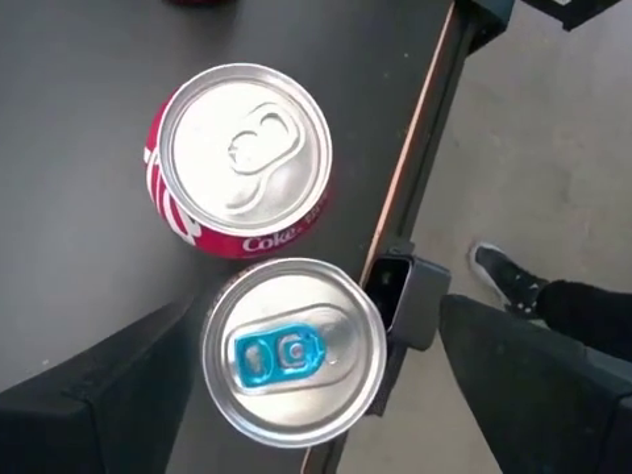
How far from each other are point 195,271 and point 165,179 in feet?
0.412

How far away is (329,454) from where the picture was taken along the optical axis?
249 mm

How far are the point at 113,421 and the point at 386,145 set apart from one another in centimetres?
23.7

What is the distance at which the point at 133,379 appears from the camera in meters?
0.068

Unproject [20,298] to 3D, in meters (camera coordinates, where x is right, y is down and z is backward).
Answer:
(-0.156, 0.032, -0.210)

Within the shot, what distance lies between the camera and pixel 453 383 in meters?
1.147

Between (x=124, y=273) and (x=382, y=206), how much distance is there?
0.156m

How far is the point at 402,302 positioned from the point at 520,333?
13.2 cm

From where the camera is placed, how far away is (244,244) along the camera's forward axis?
133 millimetres

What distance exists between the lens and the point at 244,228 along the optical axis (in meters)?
0.122

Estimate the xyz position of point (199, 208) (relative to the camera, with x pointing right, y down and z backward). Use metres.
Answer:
(-0.033, -0.008, -0.119)

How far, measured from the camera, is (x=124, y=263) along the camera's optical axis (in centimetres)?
22.5

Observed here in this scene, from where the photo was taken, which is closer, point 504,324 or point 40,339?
point 504,324

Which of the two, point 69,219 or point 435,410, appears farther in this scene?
point 435,410

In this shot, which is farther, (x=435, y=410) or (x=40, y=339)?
(x=435, y=410)

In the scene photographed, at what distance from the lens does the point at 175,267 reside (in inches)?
9.14

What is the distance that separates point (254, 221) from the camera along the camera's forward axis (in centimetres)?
12.3
